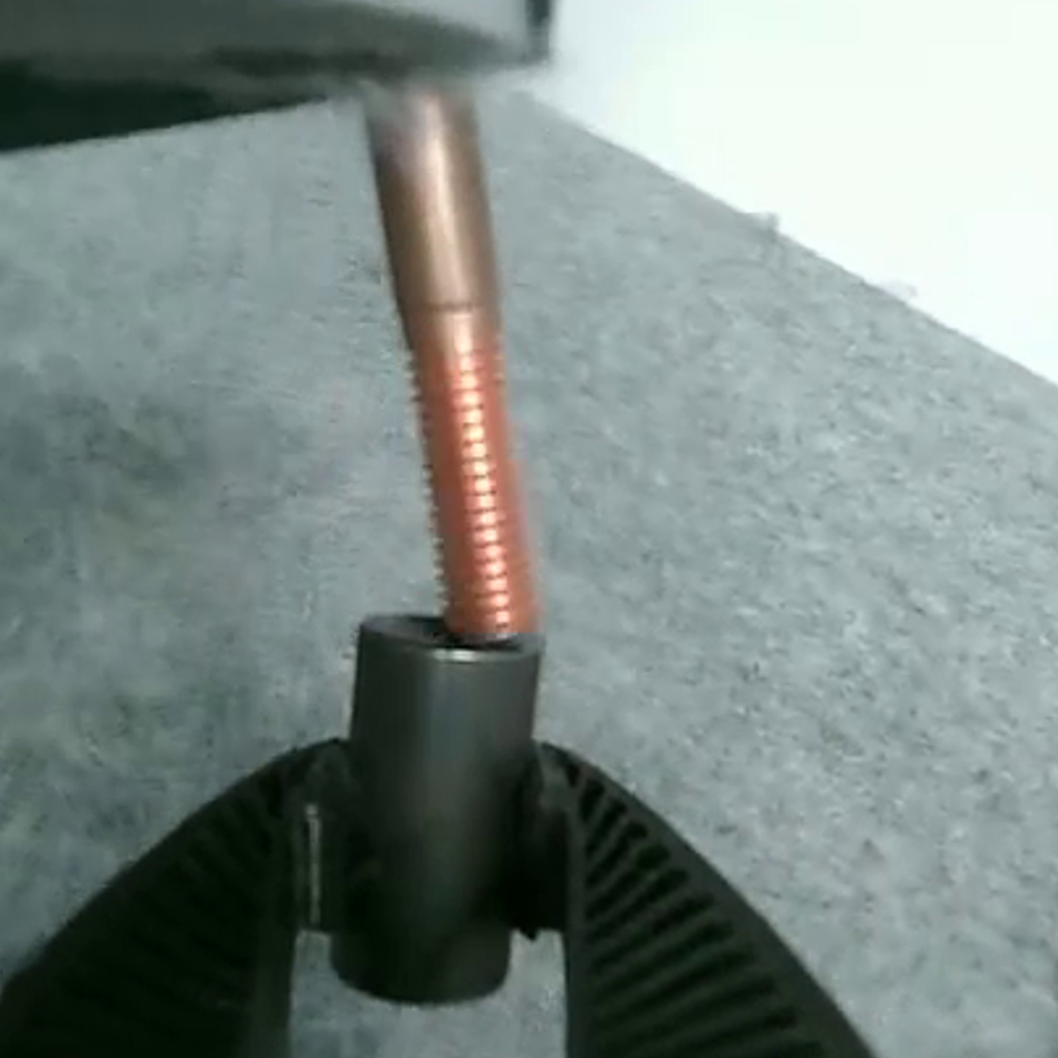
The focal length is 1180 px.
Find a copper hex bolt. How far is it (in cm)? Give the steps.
Position in the image: (426, 153)
Endpoints: (417, 92), (495, 638)
Apparent size = √((495 − 417)² + (638 − 92)²) = 552 px
True size ≈ 5.4 cm
Distance from the camera = focal length × true size ÷ apparent size = 1180 × 5.4 ÷ 552 = 11.5 cm
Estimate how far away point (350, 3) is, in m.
0.090
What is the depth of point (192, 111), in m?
0.118
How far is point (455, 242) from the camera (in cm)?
11.7
